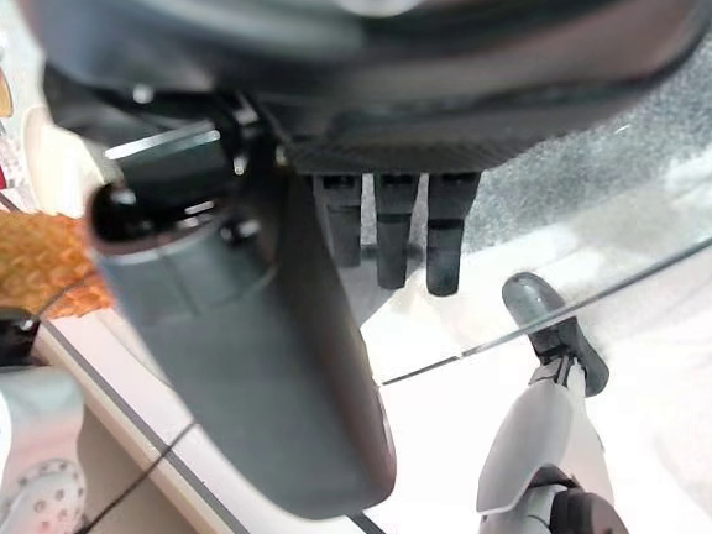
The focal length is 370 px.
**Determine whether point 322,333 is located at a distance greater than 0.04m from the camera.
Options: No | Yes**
Yes

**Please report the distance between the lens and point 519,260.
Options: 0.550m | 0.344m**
0.550m

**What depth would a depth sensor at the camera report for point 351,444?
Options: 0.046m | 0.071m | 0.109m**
0.071m

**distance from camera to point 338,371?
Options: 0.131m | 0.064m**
0.064m

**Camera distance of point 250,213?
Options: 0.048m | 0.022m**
0.048m

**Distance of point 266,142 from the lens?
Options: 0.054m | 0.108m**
0.054m

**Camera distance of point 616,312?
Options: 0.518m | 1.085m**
0.518m

